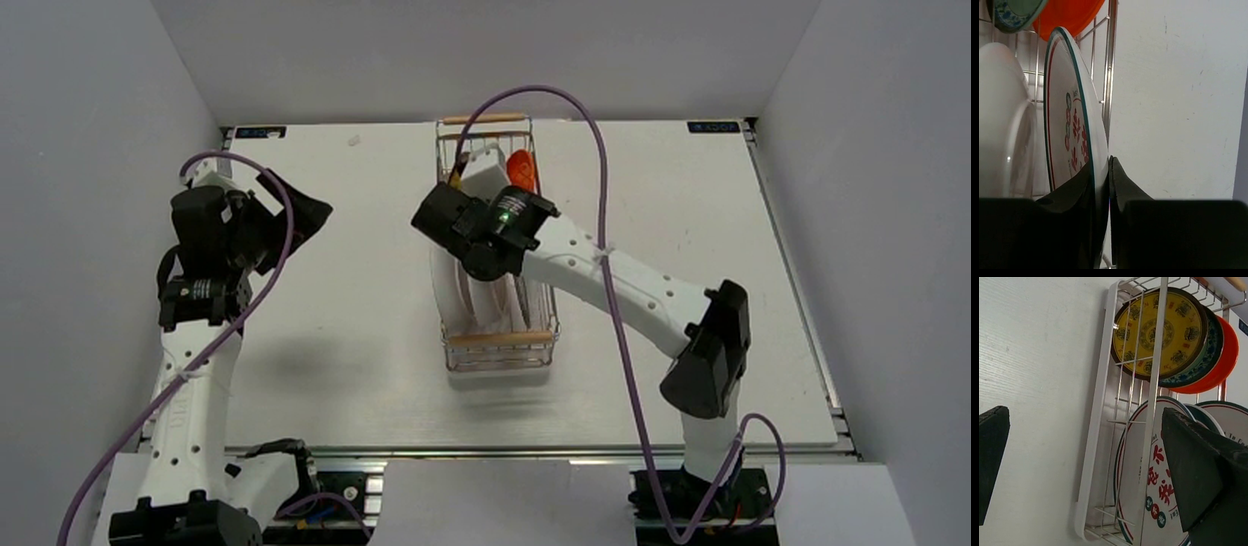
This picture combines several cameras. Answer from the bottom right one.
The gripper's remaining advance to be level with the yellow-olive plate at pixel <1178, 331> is 239 mm.
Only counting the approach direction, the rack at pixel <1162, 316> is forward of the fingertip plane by 216 mm.
